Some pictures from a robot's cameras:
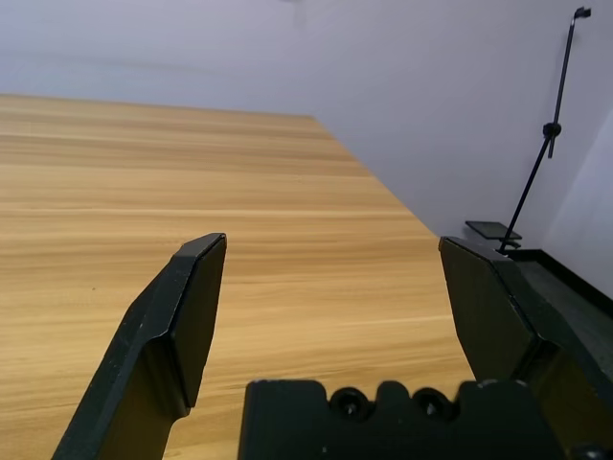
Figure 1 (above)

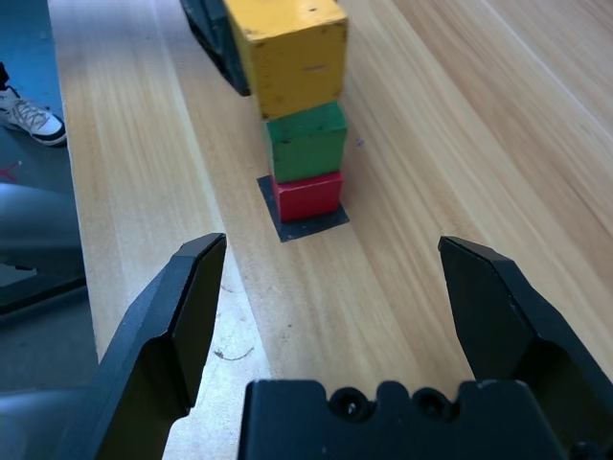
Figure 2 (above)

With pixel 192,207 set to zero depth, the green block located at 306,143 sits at -62 mm.
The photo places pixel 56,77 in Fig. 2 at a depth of 1271 mm.
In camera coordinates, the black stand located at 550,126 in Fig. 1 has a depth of 1546 mm.
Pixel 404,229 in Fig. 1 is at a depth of 526 mm.
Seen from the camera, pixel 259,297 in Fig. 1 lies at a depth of 357 mm.
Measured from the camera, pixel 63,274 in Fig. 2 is 467 mm away.
